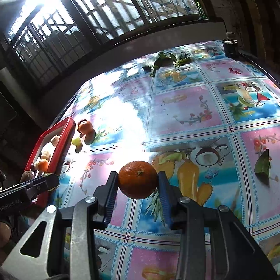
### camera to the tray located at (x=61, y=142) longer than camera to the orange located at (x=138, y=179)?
Yes.

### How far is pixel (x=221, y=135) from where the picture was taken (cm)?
Pixel (x=221, y=135) has a depth from the camera of 17.1 centimetres.

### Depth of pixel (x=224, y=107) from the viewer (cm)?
The distance from the camera to pixel (x=224, y=107) is 19.8 centimetres.

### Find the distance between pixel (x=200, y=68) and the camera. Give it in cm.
Seen from the camera, pixel (x=200, y=68) lies at a depth of 32.4 centimetres.

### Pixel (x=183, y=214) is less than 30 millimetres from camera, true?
No.

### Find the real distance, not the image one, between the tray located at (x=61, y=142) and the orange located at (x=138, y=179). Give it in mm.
Between the tray located at (x=61, y=142) and the orange located at (x=138, y=179), the distance is 304 millimetres.

